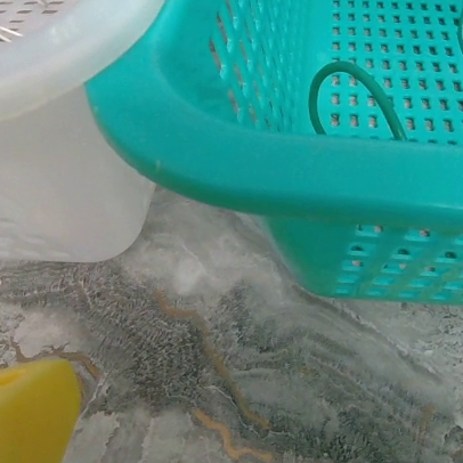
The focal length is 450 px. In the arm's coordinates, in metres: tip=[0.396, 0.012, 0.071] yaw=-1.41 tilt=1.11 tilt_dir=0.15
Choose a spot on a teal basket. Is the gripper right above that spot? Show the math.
Teal basket: at (378, 179)
Spot straight below the gripper: (295, 443)
Gap right in the image: about 0.009 m
Gap up in the image: about 0.011 m
Image right, in the arm's axes = (cos(yaw), sin(yaw)) = (cos(-1.41), sin(-1.41)) = (0.160, -0.987)
Image up, in the arm's axes = (-sin(yaw), cos(yaw)) = (0.987, 0.160)
Move = gap right * image right + gap up * image up = 0.009 * (0.160, -0.987) + 0.011 * (0.987, 0.160) = (0.012, -0.007) m
Goal = tip + move = (0.396, 0.012) + (0.012, -0.007) = (0.408, 0.005) m
Distance to move = sqrt(0.012^2 + (-0.007)^2) = 0.014 m
Lined up (within 0.02 m)? 0.014 < 0.02, so yes
